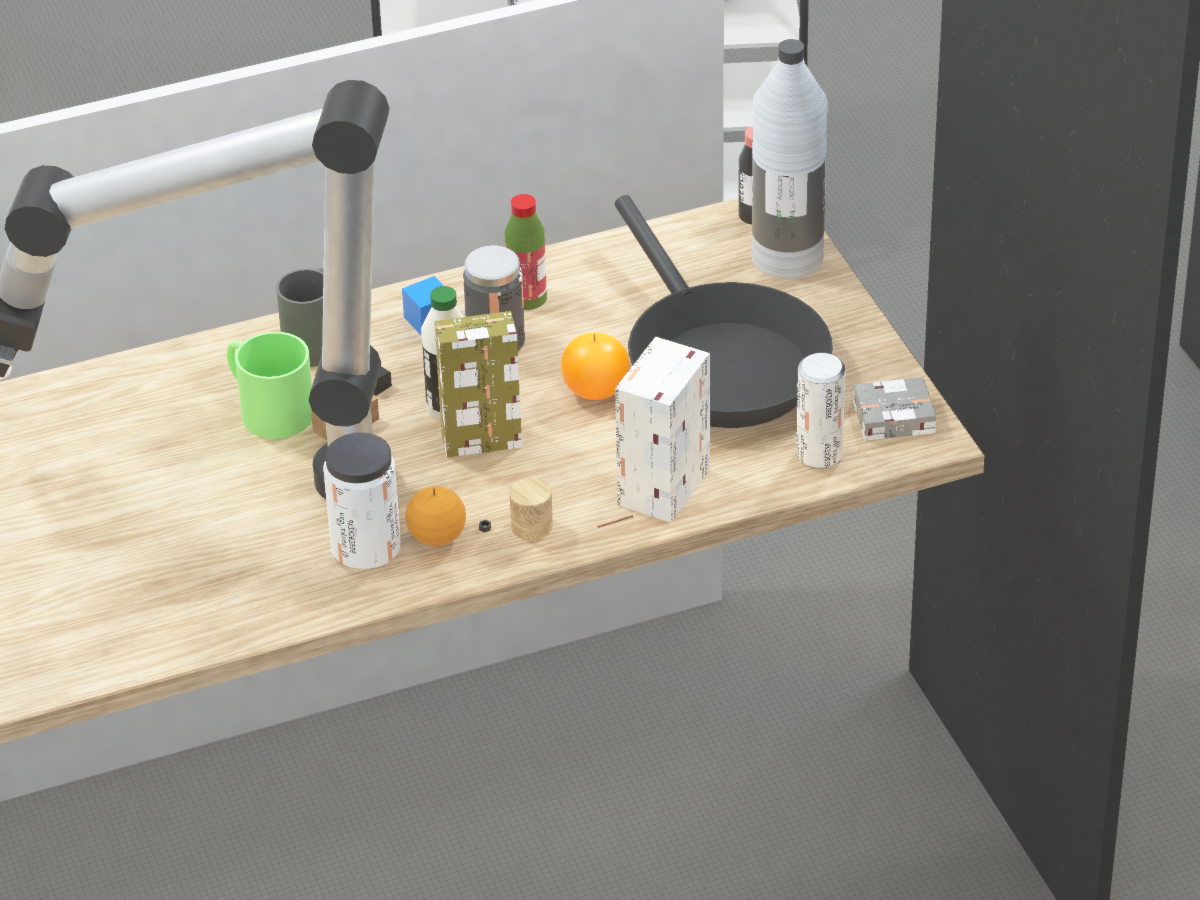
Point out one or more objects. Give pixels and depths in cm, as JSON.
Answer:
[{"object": "bottle", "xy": [789, 168], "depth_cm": 430.0}, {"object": "pan", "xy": [734, 334], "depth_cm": 432.4}]

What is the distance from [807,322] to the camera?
4.293m

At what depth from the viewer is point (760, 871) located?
4.941m

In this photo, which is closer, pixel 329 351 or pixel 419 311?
pixel 329 351

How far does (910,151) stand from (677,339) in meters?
1.948

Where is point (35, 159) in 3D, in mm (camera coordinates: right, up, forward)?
(-689, 354, 4421)

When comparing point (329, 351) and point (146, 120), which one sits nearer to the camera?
point (329, 351)

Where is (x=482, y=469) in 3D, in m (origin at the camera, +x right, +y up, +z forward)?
(-0.135, -0.022, 4.154)

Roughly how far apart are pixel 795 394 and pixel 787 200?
25.2 cm

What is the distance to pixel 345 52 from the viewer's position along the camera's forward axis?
176.92 inches

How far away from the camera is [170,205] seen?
453.8 cm

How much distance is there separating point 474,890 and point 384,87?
1125 millimetres

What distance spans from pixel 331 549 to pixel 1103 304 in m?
0.953

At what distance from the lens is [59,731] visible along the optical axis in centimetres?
502.7

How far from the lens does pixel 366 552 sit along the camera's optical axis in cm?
400.7

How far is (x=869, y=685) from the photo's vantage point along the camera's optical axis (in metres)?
5.208

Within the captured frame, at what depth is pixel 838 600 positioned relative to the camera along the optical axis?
5.343 metres

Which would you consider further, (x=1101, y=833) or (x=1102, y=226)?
(x=1101, y=833)
